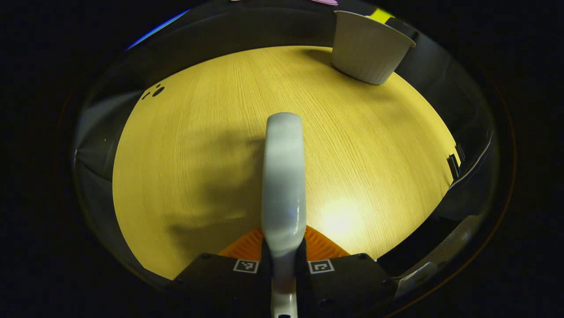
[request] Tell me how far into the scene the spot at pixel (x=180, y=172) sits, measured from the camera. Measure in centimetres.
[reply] 16.9cm, roughly.
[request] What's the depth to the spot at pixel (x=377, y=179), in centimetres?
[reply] It's roughly 16.2cm from the lens.
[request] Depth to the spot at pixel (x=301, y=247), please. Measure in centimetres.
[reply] 9.0cm or so.
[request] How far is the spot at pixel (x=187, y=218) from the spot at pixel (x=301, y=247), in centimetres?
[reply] Around 15.4cm, point to point.
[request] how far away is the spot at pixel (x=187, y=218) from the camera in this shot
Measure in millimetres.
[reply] Approximately 145mm.
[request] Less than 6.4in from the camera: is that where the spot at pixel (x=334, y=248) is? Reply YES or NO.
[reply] YES
